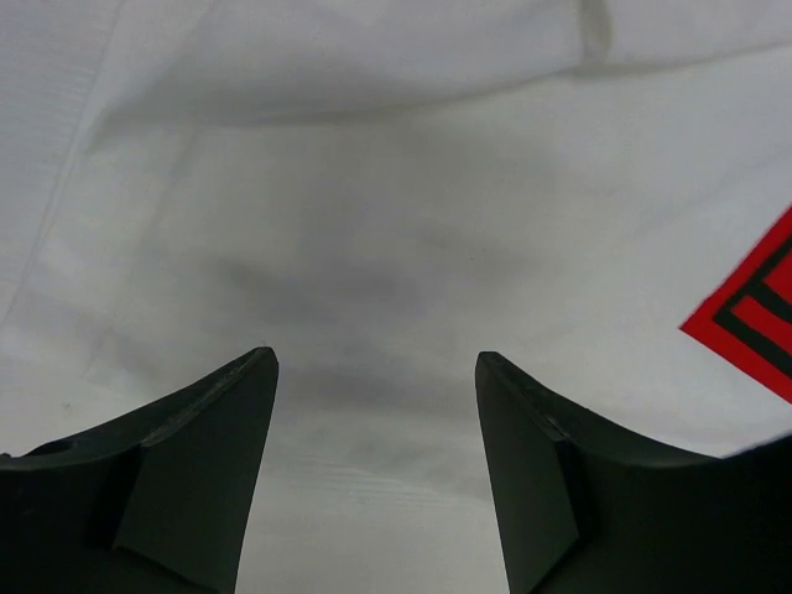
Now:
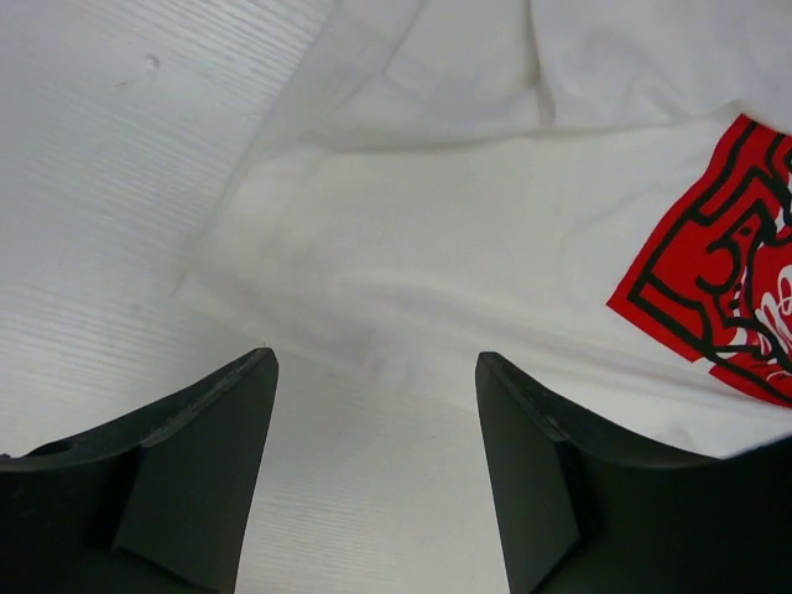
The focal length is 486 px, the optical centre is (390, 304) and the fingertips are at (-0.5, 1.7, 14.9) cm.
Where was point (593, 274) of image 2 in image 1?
[670, 289]
